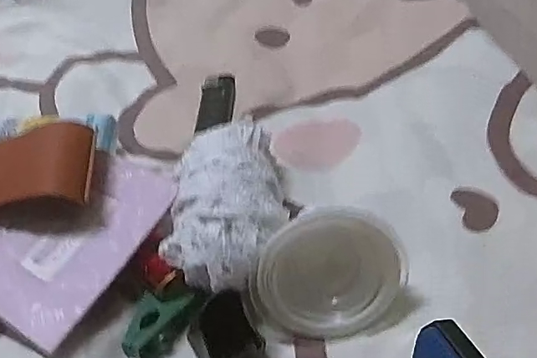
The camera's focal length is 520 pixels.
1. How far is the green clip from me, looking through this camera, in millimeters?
About 188 mm
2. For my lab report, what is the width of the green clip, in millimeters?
About 20 mm
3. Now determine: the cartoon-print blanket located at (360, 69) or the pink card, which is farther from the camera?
The cartoon-print blanket
